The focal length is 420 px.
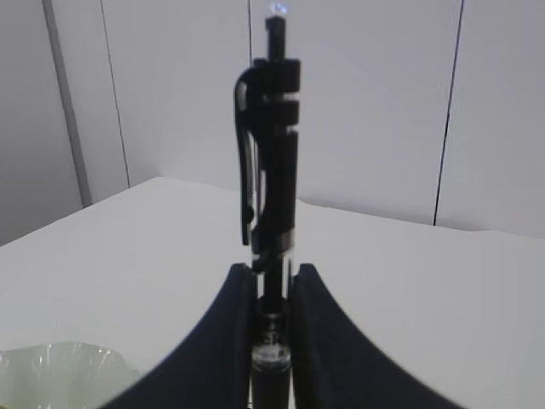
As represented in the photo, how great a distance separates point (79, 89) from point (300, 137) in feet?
2.06

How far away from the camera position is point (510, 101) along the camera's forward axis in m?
0.70

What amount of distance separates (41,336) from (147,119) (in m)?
0.63

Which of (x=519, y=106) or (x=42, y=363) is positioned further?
(x=519, y=106)

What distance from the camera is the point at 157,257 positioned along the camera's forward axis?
0.72 meters

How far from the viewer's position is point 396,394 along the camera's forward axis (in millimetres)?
62

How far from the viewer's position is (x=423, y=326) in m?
0.54

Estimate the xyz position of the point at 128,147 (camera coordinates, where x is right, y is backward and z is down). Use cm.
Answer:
(-38.8, -111.3, -10.7)

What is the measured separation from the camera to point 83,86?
3.617ft

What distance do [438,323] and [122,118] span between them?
2.905 feet

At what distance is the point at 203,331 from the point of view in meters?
0.08

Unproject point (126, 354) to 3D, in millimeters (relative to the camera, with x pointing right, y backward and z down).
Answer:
(-177, -506, 200)

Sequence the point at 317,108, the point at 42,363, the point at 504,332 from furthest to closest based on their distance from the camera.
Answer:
the point at 317,108
the point at 504,332
the point at 42,363

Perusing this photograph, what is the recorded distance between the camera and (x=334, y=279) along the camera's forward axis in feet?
2.13

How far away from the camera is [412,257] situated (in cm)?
70.3

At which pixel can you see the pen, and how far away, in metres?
(270, 163), 0.097 metres

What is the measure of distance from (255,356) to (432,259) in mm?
652

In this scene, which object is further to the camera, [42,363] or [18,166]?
[18,166]
